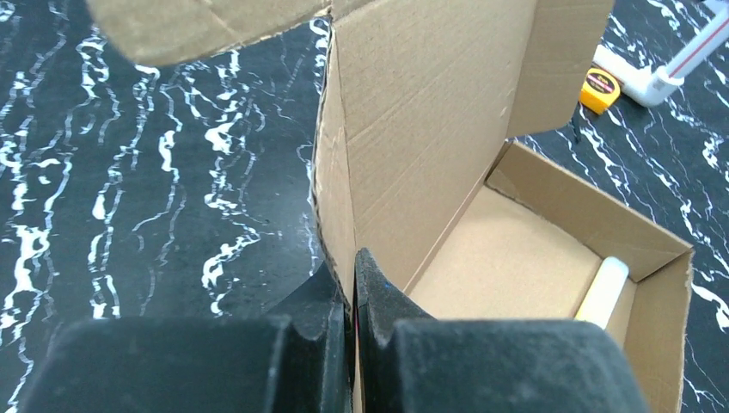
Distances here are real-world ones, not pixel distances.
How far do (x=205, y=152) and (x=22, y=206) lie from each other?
6.51 inches

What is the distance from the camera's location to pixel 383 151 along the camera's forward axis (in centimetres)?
15.5

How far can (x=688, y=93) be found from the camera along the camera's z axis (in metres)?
0.531

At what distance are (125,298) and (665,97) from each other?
2.167 ft

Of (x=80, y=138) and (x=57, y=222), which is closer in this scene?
(x=57, y=222)

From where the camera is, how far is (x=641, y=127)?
484 millimetres

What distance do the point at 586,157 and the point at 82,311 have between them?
54.1 centimetres

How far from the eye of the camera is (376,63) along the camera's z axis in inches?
4.97

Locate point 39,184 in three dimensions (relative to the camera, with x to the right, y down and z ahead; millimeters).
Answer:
(-299, -24, 346)

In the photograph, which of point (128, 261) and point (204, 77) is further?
point (204, 77)

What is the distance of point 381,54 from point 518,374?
11.7 cm

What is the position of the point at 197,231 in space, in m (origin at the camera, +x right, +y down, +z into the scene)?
(-0.148, 0.019, 0.342)

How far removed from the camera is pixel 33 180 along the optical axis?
0.347 m

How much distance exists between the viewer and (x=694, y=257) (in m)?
0.392

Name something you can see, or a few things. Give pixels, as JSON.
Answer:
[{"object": "cardboard wall", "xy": [339, 198]}]

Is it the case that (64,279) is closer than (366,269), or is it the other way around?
(366,269)

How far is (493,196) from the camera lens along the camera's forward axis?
39.5 centimetres

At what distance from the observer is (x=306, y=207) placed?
367 millimetres
